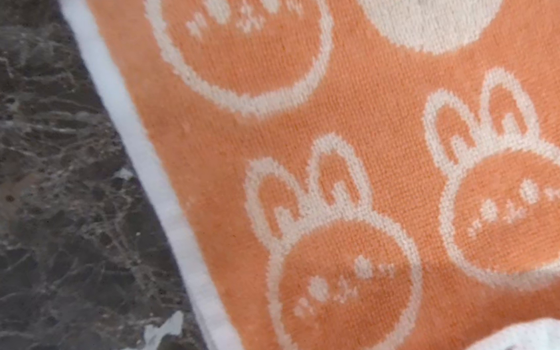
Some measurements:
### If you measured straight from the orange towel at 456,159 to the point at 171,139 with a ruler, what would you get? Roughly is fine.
Just about 3 inches.

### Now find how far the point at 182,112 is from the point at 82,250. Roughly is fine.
Estimated: 2 inches.

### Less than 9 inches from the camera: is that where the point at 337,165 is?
Yes.

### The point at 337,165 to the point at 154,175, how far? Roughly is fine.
Approximately 2 inches.

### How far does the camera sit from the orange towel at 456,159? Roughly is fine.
5 inches or so.

